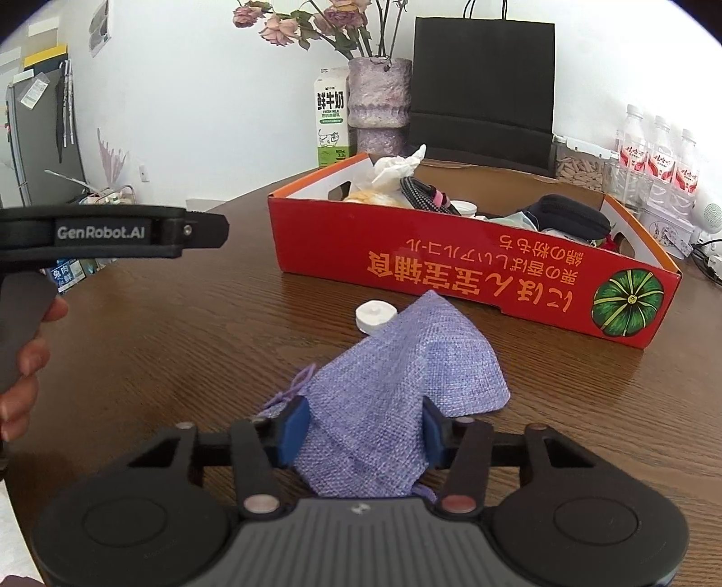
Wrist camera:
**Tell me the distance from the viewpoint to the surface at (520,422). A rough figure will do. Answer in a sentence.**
The surface at (520,422) lies at roughly 161 millimeters from the camera.

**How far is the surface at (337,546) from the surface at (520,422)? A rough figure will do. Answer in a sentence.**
The surface at (337,546) and the surface at (520,422) are 147 millimeters apart.

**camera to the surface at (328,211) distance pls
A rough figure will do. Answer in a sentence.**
Measured from the camera, the surface at (328,211) is 235 millimeters away.

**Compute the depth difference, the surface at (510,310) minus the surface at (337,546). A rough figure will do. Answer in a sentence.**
The range offset of the surface at (510,310) beyond the surface at (337,546) is 185 millimeters.

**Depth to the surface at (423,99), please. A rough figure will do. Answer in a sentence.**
In camera coordinates, the surface at (423,99) has a depth of 487 millimeters.

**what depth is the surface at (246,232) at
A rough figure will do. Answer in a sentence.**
Relative to the camera, the surface at (246,232) sits at a depth of 381 millimeters.

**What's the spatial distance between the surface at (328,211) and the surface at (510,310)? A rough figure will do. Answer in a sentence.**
The surface at (328,211) and the surface at (510,310) are 152 millimeters apart.

